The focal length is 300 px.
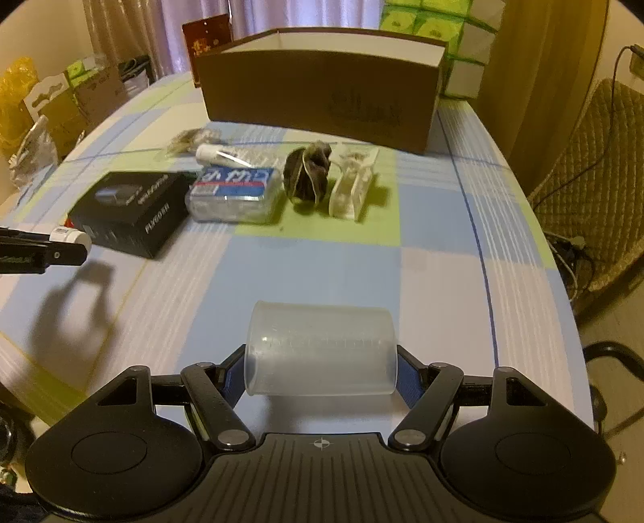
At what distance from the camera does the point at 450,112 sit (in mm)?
409

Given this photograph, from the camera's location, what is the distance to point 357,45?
1.361 feet

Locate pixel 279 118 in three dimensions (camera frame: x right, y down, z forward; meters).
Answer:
(-0.054, -0.212, 0.359)

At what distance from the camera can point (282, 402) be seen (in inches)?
6.57

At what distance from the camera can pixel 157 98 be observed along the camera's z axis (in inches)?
20.18

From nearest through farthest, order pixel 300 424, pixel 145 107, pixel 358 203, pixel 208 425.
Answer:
pixel 208 425 → pixel 300 424 → pixel 358 203 → pixel 145 107

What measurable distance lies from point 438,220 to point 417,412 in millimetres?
226

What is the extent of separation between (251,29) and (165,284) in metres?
1.47

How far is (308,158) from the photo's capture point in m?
0.24

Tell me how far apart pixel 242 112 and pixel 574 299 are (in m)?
0.75

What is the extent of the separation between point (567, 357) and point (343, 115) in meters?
0.34

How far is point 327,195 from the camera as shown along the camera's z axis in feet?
0.91

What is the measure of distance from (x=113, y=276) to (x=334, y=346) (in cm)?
22.4

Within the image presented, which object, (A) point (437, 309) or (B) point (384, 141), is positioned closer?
(A) point (437, 309)

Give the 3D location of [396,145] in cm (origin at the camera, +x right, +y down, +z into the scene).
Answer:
(9.0, -15.9, 32.7)

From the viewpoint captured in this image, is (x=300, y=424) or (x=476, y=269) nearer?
(x=300, y=424)

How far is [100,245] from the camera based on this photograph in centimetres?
24.7

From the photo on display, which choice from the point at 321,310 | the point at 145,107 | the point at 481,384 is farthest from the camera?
the point at 145,107

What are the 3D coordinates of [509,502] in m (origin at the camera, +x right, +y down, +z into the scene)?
(0.033, 0.039, 0.033)

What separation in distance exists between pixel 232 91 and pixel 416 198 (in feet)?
0.95

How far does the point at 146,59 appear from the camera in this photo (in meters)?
1.05

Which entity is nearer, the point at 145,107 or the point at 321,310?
the point at 321,310

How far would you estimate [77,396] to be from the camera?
0.527 feet
